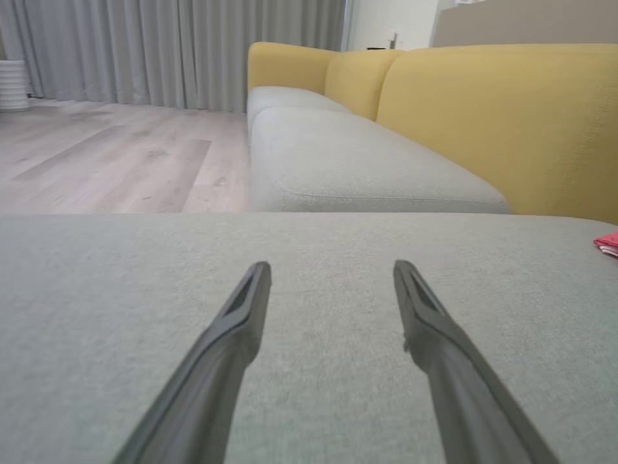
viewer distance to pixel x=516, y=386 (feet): 0.6
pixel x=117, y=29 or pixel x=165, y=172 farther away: pixel x=117, y=29
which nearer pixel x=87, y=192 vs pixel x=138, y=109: pixel x=87, y=192
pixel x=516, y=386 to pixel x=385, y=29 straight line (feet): 8.4
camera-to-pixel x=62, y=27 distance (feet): 9.5
